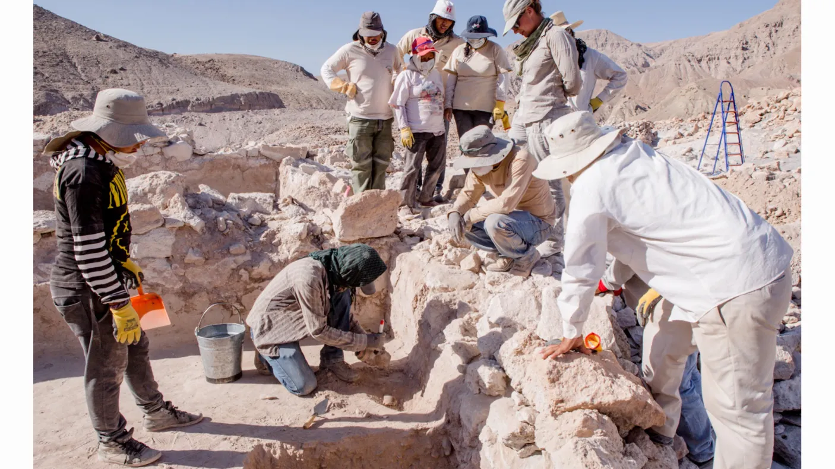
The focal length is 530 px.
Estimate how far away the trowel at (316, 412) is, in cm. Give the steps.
Edge pixels: (302, 426), (329, 400)
Physical size ≈ 25.1 cm
Size in the image = √((329 - 302)² + (426 - 400)²) = 37 px
Depth = focal length × physical size / size in the image = 530 × 25.1 / 37 = 359.5 cm
